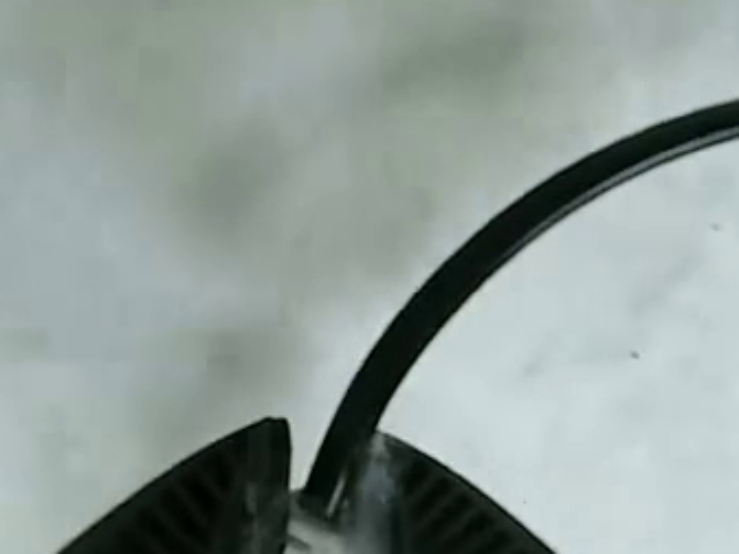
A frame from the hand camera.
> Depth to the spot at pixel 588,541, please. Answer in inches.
6.0 inches
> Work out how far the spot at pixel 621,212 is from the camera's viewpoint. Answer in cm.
13.2 centimeters
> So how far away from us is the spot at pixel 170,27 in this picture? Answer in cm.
12.4 centimeters
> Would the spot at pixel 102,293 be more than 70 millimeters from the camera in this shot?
yes
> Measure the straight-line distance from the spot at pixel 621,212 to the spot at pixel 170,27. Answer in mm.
62 millimeters
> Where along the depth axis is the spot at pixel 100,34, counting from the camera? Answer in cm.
12.4 centimeters
